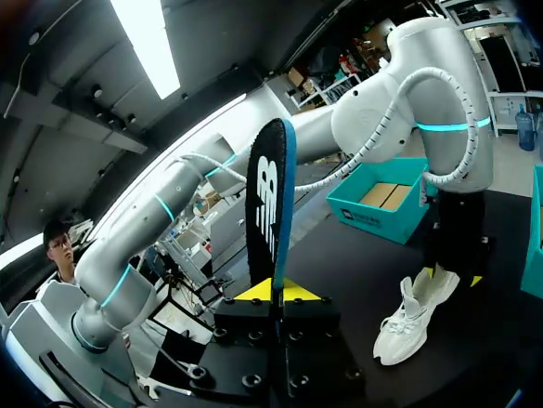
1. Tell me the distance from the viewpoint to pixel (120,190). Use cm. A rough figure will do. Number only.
393
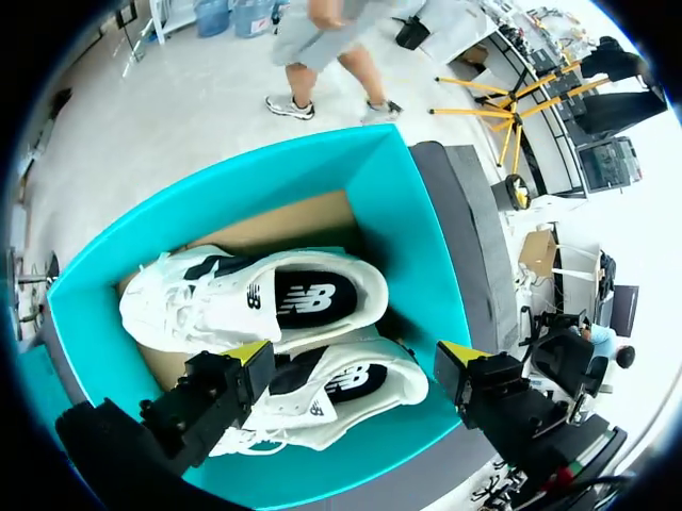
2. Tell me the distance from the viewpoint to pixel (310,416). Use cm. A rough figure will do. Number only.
16
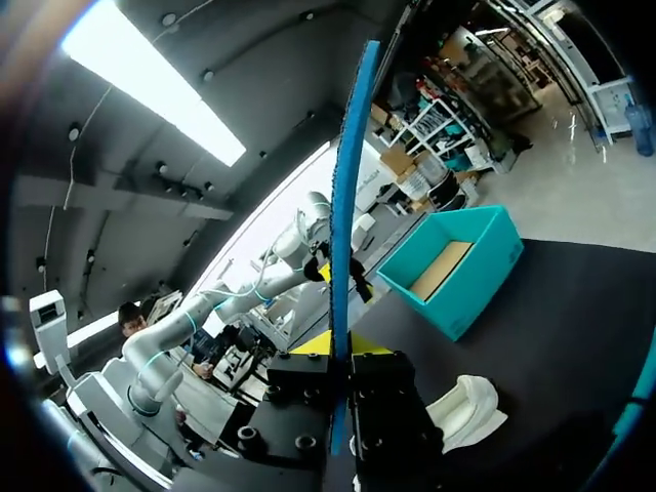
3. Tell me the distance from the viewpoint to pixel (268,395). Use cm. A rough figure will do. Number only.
6
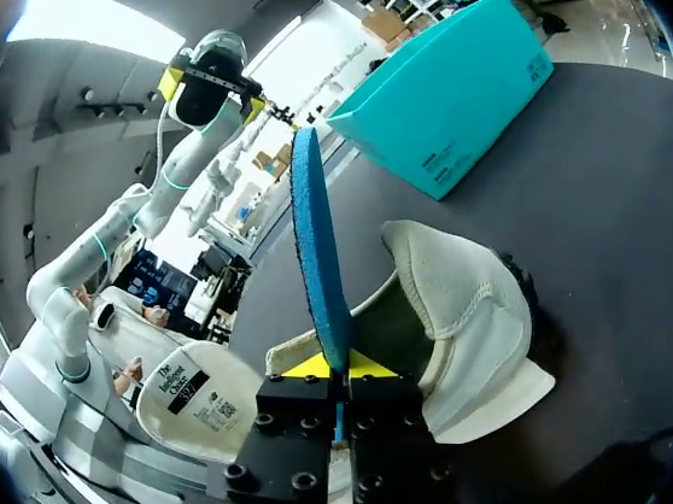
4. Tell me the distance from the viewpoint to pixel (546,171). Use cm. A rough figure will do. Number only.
16
